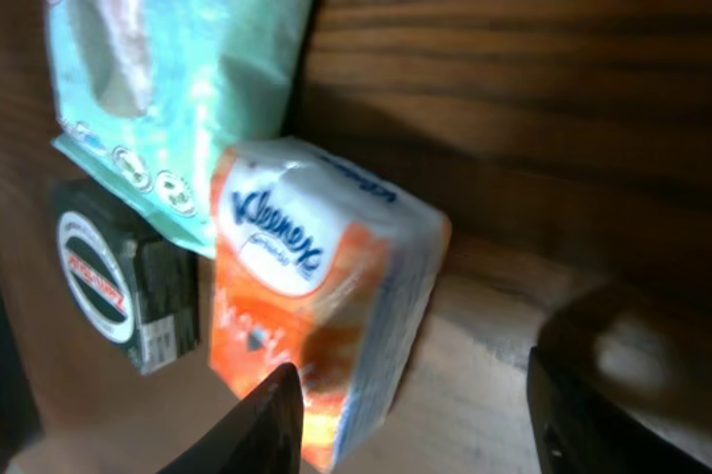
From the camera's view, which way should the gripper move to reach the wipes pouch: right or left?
Left.
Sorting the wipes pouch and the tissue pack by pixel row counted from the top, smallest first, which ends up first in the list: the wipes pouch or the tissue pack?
The wipes pouch.
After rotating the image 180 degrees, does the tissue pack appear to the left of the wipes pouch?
Yes.
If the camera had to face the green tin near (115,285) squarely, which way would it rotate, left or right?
Left.
